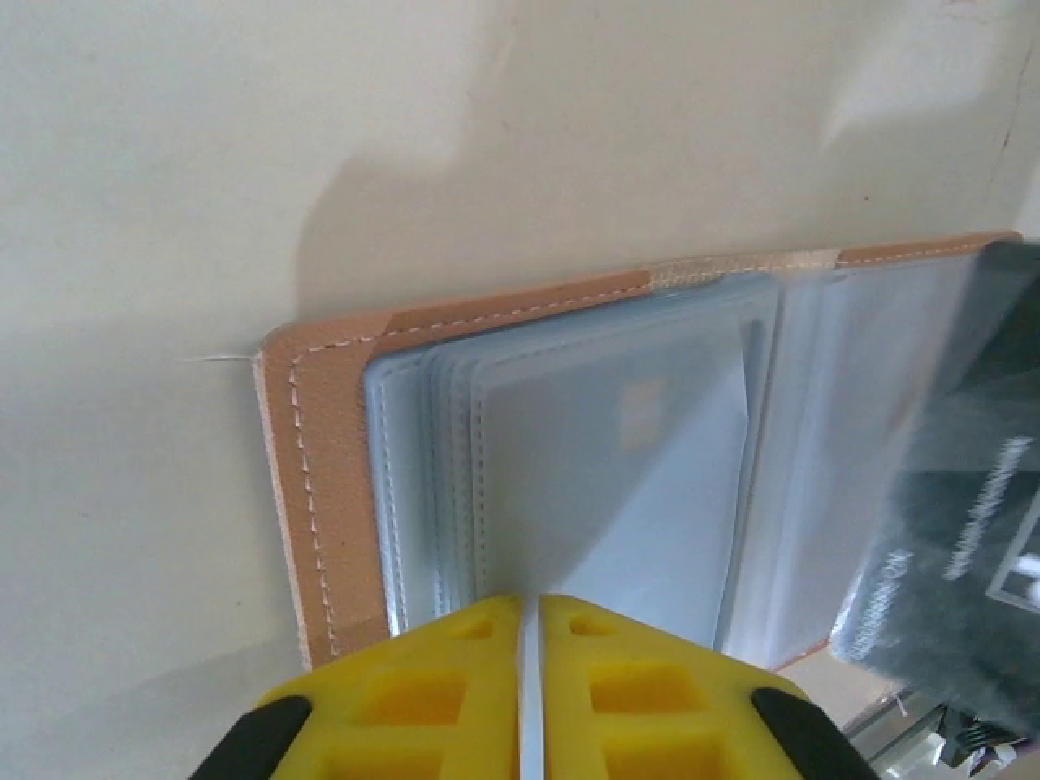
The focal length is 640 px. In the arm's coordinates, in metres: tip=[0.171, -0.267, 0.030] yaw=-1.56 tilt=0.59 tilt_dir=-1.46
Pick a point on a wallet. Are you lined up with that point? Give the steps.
Wallet: at (662, 442)
Spot straight below the gripper: (481, 572)
Gap right in the image ≈ 0.026 m
Gap up in the image ≈ 0.021 m
Image right, in the arm's axes = (cos(yaw), sin(yaw)) = (cos(-1.56), sin(-1.56)) = (0.011, -1.000)
Image up, in the arm's axes = (-sin(yaw), cos(yaw)) = (1.000, 0.011)
Move = gap right × image right + gap up × image up = 0.026 × (0.011, -1.000) + 0.021 × (1.000, 0.011) = (0.021, -0.026) m
Target = tip + move = (0.171, -0.267) + (0.021, -0.026) = (0.192, -0.293) m
Length of the move = √(0.021² + (-0.026)²) = 0.033 m
Lined up (within 0.02 m)? 0.033 ≥ 0.02, so no
